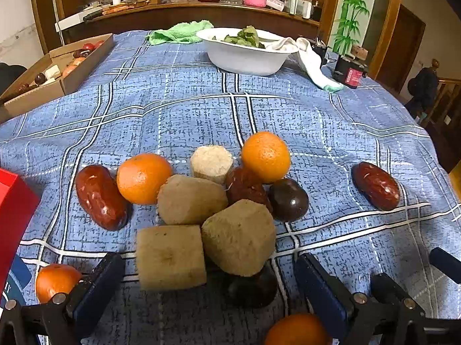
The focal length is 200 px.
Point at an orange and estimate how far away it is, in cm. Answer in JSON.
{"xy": [141, 175], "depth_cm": 11.4}
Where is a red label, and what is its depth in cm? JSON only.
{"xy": [353, 76], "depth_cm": 26.9}
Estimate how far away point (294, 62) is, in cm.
31.2
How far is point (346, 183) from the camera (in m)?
0.15
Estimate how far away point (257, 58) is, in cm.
21.3
